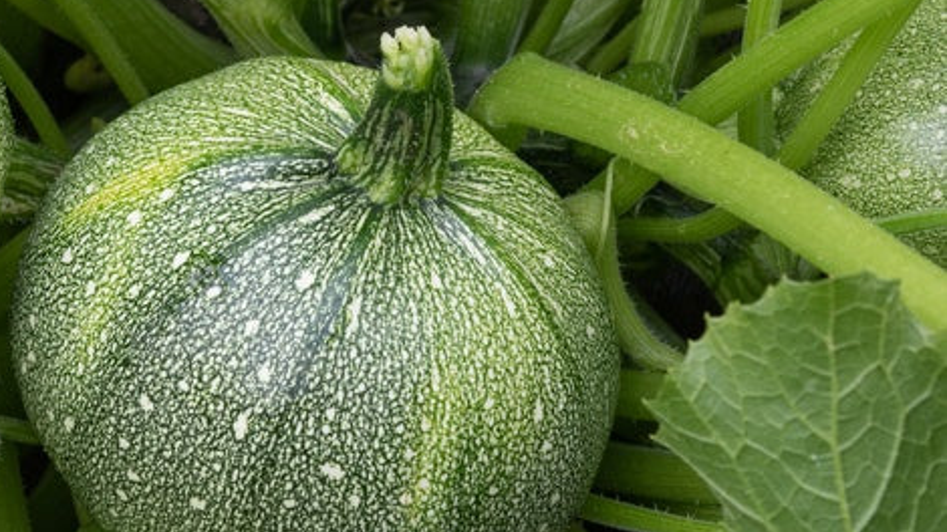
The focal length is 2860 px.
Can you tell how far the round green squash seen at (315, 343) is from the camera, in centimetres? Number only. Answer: 56.8
